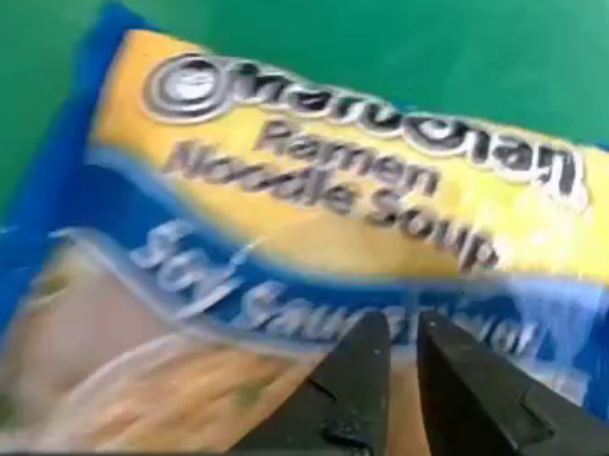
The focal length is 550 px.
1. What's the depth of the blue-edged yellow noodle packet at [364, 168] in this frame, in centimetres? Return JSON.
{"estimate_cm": 12}
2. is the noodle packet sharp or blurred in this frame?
The packet is blurred.
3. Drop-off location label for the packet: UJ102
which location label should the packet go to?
UJ102
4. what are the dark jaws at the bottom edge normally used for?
They're used for gripping and picking up objects.
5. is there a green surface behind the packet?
Yes, the background behind the packet is green.
